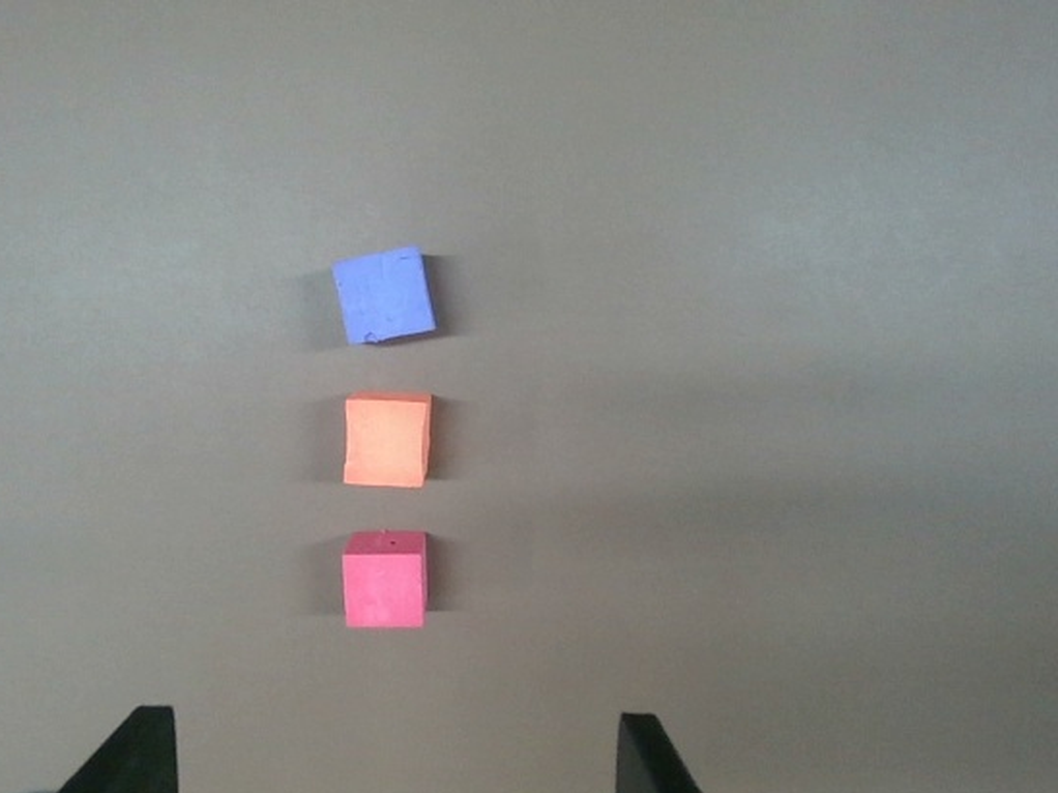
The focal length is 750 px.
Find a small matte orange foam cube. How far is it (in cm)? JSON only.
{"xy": [385, 424], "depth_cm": 54.6}
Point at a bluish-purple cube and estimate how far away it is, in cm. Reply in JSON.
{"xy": [385, 298], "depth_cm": 52.9}
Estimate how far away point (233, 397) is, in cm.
60.3
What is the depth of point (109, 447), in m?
0.61
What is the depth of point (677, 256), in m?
0.57
